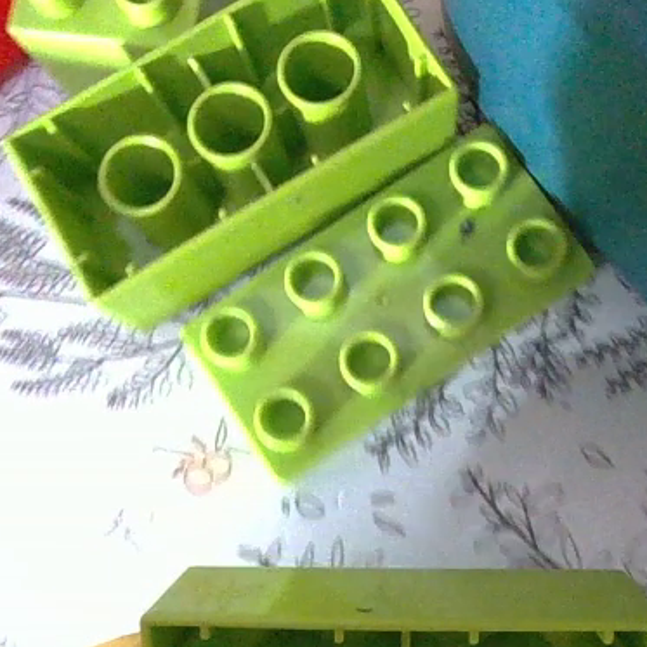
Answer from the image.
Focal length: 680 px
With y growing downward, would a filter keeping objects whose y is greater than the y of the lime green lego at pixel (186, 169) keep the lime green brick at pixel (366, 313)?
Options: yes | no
yes
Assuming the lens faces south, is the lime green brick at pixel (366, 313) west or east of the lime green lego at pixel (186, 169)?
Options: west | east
west
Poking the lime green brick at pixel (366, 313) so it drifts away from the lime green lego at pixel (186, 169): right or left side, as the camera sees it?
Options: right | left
left
